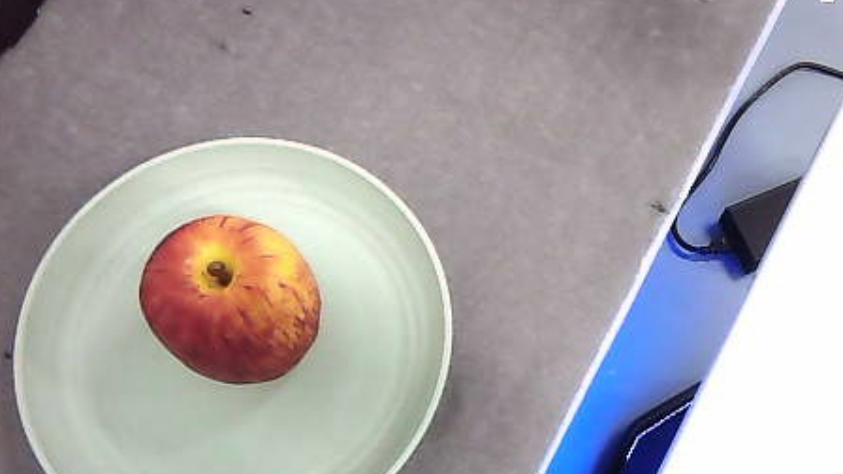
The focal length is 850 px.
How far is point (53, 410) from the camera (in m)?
0.392
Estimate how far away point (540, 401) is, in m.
0.415
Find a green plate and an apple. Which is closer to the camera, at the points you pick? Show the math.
Green plate: at (189, 465), depth ~ 39.9 cm
Apple: at (232, 296), depth ~ 36.1 cm
Compare the depths: 36.1 < 39.9
Answer: apple
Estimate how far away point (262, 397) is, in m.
0.408
